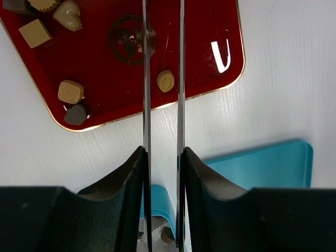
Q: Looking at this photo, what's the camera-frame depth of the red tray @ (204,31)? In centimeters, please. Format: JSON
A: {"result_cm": 24.2}
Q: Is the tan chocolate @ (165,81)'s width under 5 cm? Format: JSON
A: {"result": true}
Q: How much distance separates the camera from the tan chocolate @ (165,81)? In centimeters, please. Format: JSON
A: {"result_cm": 25.1}
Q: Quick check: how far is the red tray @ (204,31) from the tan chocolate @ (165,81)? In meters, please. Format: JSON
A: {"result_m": 0.074}
